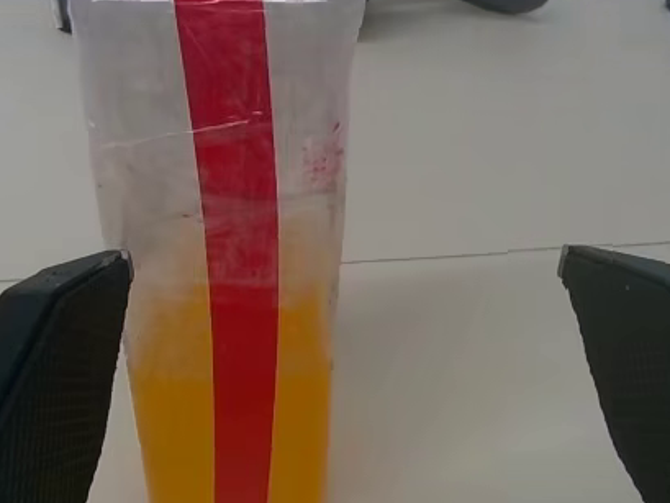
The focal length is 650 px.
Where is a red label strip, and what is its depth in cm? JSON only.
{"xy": [220, 10], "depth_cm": 9.3}
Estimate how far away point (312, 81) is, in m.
0.10
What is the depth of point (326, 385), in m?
0.15
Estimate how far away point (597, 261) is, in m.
0.09
